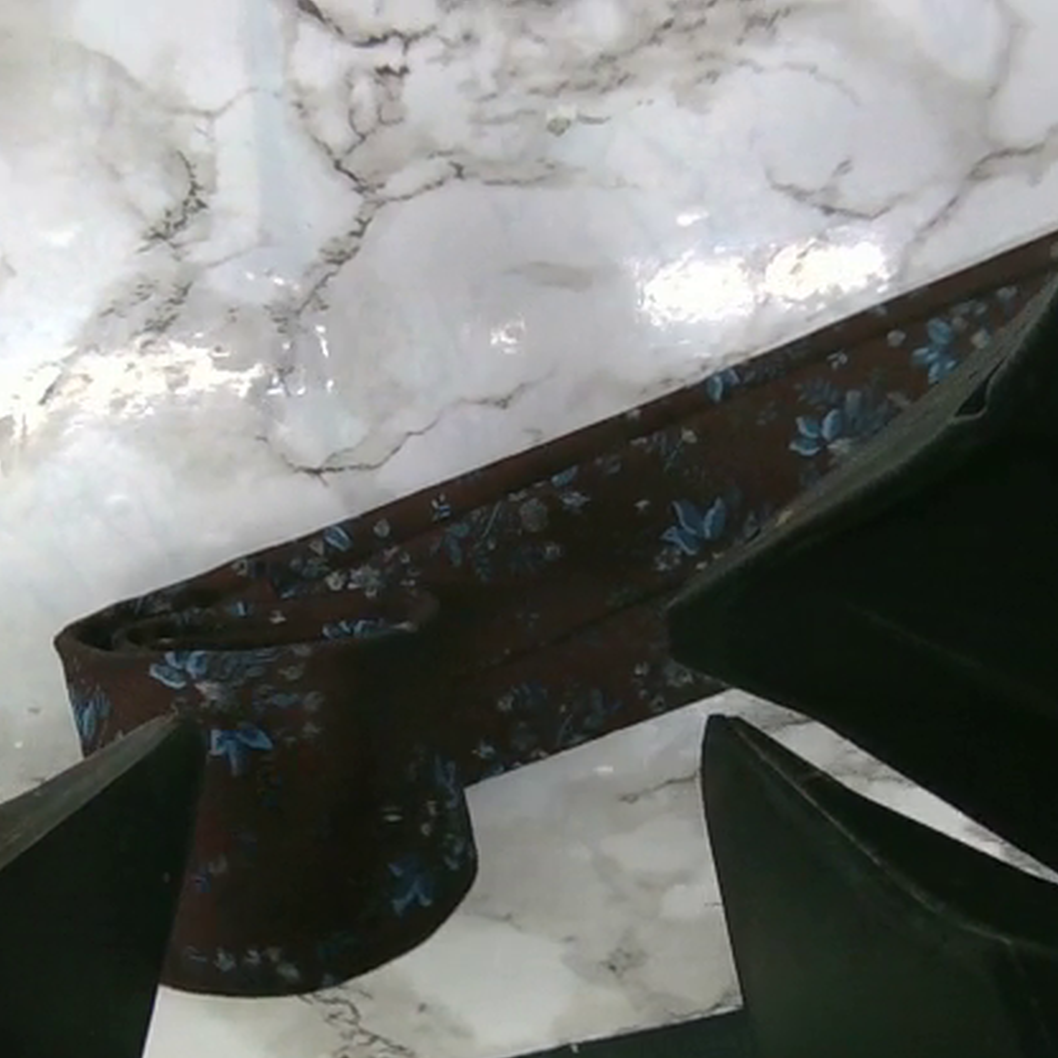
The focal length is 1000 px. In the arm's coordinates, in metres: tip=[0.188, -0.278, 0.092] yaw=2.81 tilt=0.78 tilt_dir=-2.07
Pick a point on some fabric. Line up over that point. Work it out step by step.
Fabric: pixel (466, 632)
Going straight down, the gripper lands at: (431, 720)
Offset right in the picture ≈ 0.014 m
Offset up in the picture ≈ 0.009 m
Picture right, in the arm's axes = (cos(yaw), sin(yaw)) = (cos(2.81), sin(2.81)) = (-0.946, 0.326)
Picture up, in the arm's axes = (-sin(yaw), cos(yaw)) = (-0.326, -0.946)
Move = offset right × picture right + offset up × picture up = 0.014 × (-0.946, 0.326) + 0.009 × (-0.326, -0.946) = (-0.016, -0.004) m
New position = tip + move = (0.188, -0.278) + (-0.016, -0.004) = (0.172, -0.282) m
Length of the move = √((-0.016)² + (-0.004)²) = 0.016 m
Lined up before moving (within 0.02 m)? 0.016 < 0.02, so yes
